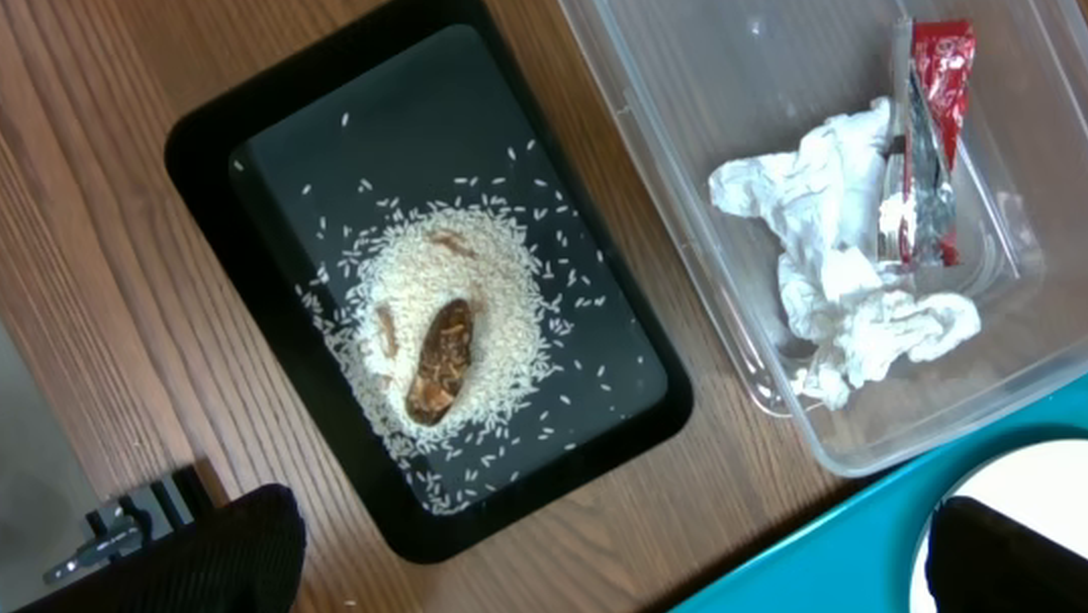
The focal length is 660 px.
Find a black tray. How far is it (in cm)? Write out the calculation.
Pixel: (411, 73)
Endpoints: (305, 51), (554, 498)
Size in the image = √((554 − 305)² + (498 − 51)²) = 512 px
Real size ≈ 28.2 cm
Distance = focal length × real size / size in the image = 660 × 28.2 / 512 = 36.4 cm
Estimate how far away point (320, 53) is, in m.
0.34
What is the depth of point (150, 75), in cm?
36.4
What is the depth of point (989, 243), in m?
0.39
